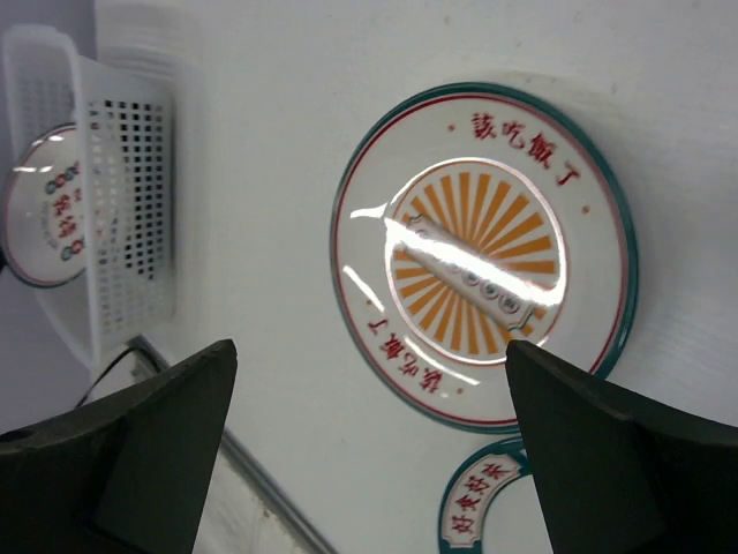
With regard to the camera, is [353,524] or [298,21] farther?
[353,524]

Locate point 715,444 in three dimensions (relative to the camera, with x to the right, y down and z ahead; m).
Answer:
(0.045, 0.022, 0.060)

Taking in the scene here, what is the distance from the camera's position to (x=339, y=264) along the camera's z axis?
35.5cm

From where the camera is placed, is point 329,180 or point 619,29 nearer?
point 619,29

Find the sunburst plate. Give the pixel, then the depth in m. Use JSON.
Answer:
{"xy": [479, 254], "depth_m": 0.272}

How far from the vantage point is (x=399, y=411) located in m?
0.340

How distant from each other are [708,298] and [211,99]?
436 millimetres

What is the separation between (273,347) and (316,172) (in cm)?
17.9

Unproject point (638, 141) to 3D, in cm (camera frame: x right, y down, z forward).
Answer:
(12.3, -6.4, 20.9)

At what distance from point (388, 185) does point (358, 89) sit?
72 millimetres

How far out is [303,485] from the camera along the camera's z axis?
1.459ft

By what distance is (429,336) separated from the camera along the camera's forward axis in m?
0.308

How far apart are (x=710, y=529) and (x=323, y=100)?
1.107 feet

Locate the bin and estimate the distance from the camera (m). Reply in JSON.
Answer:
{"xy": [115, 196], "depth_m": 0.459}

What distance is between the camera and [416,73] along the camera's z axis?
0.283 metres

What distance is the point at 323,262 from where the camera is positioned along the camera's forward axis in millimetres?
370

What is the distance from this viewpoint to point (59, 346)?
0.785m

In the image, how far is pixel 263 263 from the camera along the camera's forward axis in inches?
16.89

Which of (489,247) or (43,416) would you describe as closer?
(489,247)
